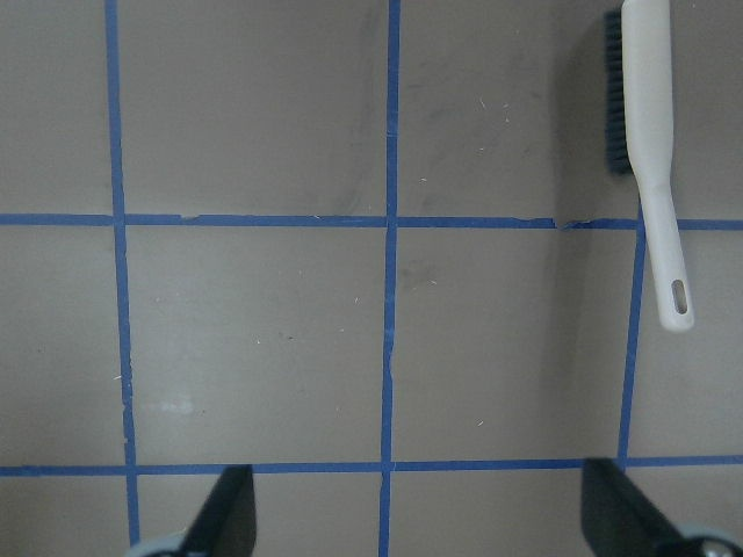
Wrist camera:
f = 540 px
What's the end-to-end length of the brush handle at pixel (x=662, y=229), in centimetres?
About 12.0cm, I think.
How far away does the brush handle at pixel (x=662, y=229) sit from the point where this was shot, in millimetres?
Depth: 433mm.
